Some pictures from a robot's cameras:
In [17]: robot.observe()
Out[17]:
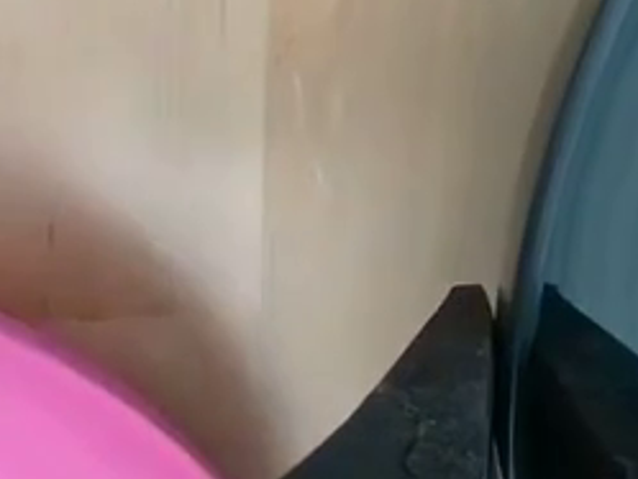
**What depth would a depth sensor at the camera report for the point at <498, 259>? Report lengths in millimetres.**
157

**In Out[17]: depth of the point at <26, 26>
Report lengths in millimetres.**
128

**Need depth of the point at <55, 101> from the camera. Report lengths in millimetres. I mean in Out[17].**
133

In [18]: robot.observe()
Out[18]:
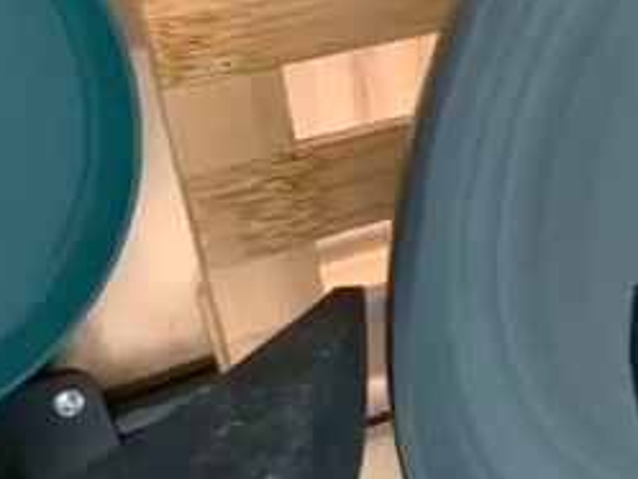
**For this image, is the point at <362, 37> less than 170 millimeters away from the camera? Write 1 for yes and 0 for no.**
1

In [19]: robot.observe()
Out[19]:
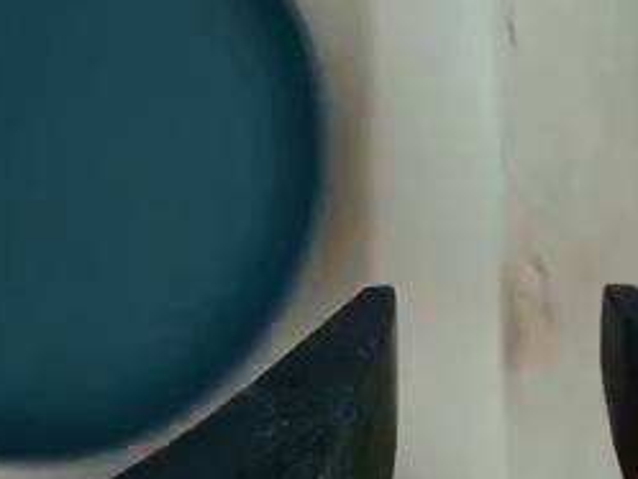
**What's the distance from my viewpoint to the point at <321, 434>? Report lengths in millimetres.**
68

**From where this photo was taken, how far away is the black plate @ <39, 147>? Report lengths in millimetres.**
294

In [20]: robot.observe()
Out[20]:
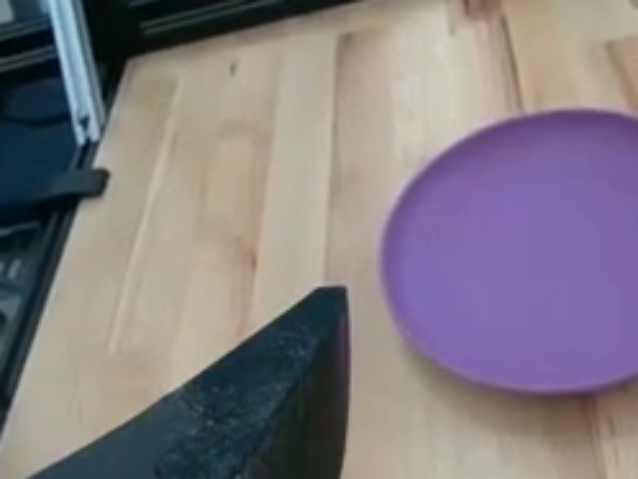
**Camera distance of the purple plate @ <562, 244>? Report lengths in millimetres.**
463

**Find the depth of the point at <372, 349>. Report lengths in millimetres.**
467

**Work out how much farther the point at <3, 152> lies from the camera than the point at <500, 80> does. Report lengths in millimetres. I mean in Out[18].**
179

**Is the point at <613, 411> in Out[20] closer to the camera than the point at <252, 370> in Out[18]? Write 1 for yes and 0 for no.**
0

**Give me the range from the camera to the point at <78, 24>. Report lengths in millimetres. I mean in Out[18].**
255

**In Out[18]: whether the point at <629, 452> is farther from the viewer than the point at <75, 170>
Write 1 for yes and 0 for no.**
0

